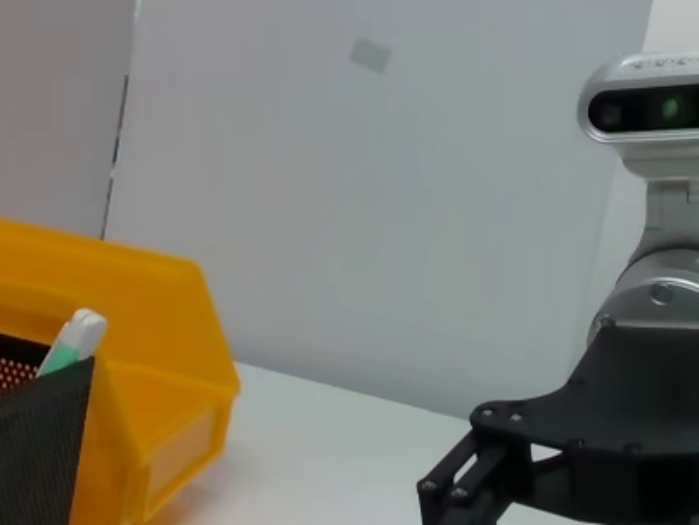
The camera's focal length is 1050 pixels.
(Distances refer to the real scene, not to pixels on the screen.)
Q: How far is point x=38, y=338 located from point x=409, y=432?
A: Around 36.6cm
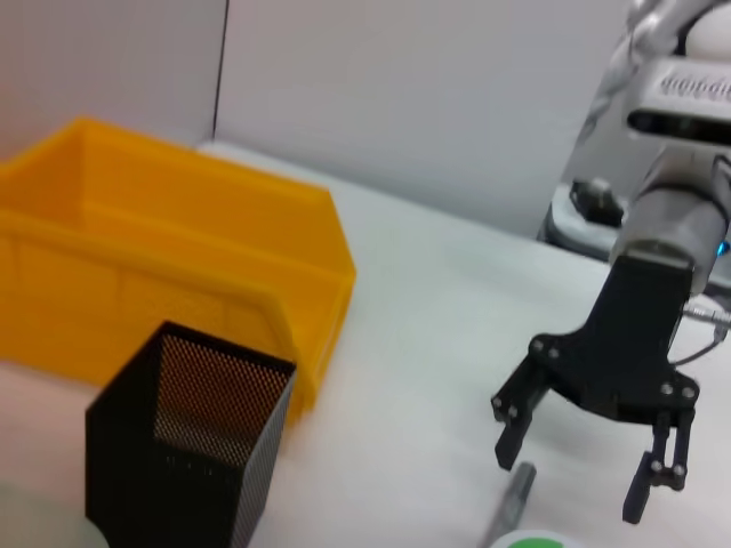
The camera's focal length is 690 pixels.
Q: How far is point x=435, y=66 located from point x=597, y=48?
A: Around 16.1cm
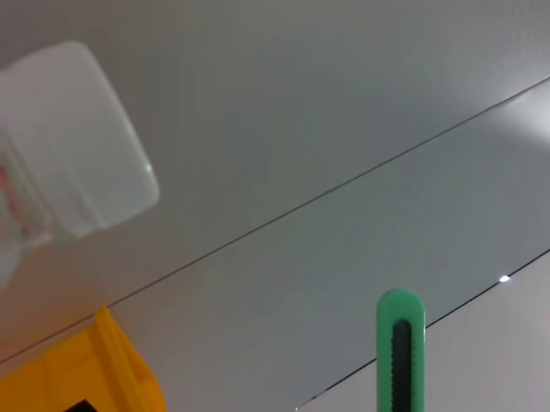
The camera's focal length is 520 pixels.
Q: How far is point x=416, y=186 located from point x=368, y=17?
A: Around 24.2cm
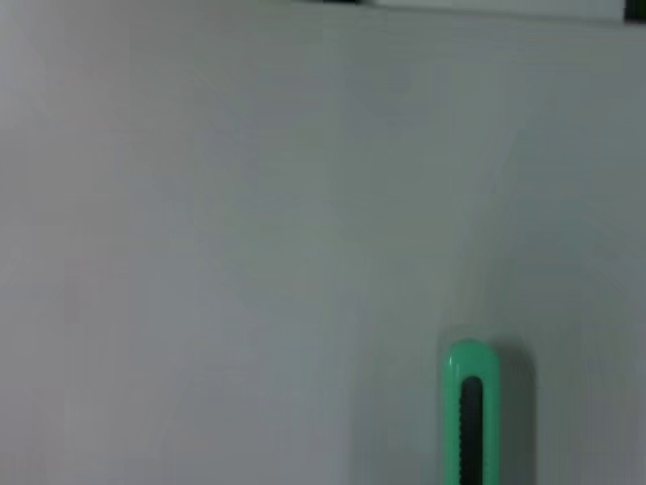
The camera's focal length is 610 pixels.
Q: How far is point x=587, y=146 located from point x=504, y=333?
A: Around 6.4cm
